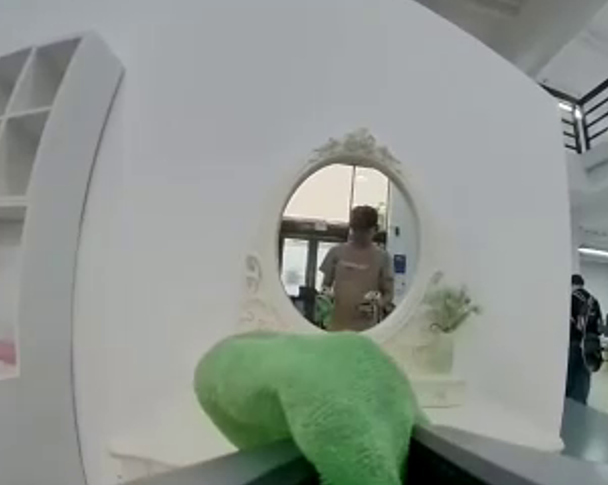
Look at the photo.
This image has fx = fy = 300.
The photo places the point at (433, 275) at a depth of 975 millimeters.
From the lens, the point at (497, 364) is about 902 millimeters away.
The photo places the point at (271, 35) at a depth of 1222 millimeters.
Along the camera's viewing axis, the point at (247, 118) is 1143 millimeters out.
The distance between the camera and the point at (388, 267) comes out to 1039 millimeters.
